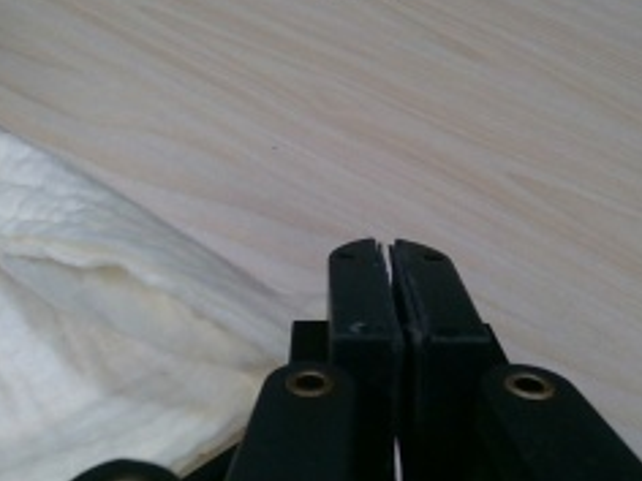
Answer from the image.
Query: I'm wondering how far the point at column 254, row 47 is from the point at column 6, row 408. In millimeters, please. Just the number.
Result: 171
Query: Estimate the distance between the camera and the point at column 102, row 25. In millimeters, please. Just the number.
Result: 261
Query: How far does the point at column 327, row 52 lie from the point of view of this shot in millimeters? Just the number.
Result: 257
